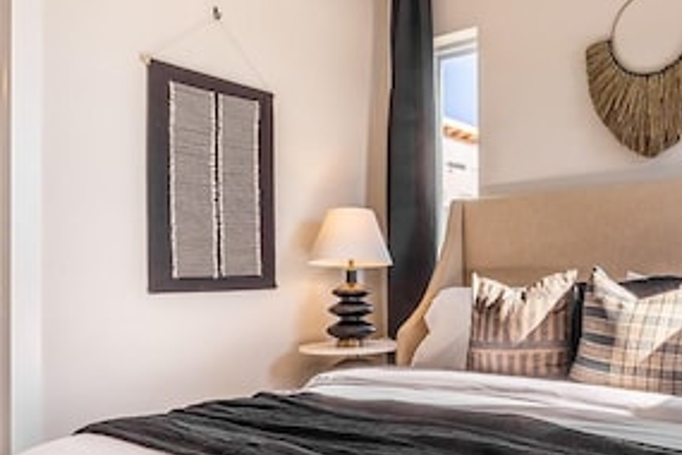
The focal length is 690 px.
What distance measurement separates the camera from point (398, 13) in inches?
151

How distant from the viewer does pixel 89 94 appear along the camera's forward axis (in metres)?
2.99

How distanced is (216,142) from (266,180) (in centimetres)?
31

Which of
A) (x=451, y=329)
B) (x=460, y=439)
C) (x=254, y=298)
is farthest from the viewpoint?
(x=254, y=298)

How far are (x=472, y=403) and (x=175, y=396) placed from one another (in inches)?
67.3

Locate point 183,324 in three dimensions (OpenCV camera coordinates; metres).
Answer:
(-0.64, 0.43, 3.22)

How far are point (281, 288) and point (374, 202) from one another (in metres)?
0.77

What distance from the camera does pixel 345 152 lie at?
3925 millimetres

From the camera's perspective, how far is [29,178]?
278 cm

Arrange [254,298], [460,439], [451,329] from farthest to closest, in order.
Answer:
1. [254,298]
2. [451,329]
3. [460,439]

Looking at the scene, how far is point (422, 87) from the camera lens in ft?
12.1

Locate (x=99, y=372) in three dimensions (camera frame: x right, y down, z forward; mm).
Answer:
(-890, 573, 2945)

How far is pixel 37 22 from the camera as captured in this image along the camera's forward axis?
2.85 m

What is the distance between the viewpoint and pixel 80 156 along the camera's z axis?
2.95 metres

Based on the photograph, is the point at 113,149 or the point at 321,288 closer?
the point at 113,149

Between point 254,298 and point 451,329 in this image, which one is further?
point 254,298

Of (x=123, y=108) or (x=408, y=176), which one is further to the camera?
(x=408, y=176)

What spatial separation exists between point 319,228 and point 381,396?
1.81 metres

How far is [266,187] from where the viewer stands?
3.54 metres

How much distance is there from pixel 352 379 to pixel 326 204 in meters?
1.62

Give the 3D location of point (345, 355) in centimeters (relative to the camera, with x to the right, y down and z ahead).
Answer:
(4, 62, 335)

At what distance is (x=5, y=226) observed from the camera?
2.74 metres

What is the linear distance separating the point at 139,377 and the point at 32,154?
94cm
